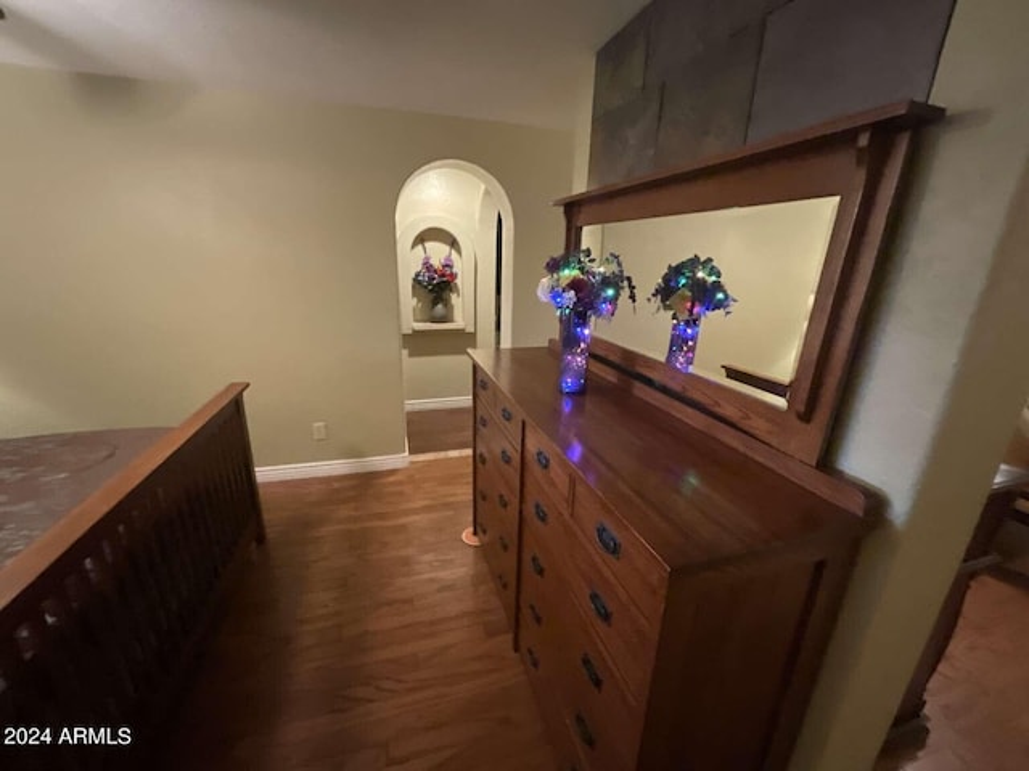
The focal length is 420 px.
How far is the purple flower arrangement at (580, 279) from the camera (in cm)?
140.8
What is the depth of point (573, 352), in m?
1.41
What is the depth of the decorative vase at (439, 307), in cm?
409.4
